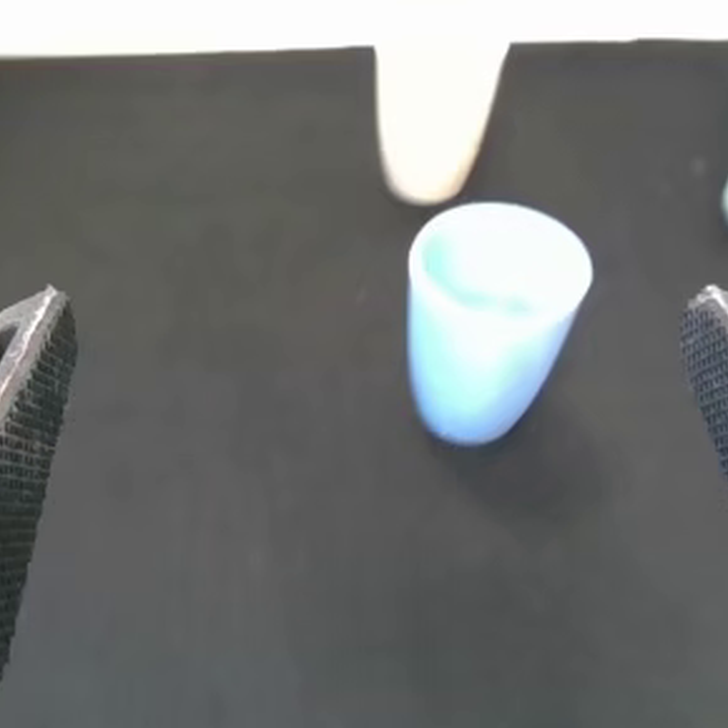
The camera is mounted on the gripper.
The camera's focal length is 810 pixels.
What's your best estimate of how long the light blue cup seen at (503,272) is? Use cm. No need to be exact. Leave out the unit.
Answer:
11
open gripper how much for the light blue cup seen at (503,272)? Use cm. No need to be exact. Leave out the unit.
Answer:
7
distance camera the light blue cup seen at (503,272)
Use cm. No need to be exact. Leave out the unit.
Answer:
39
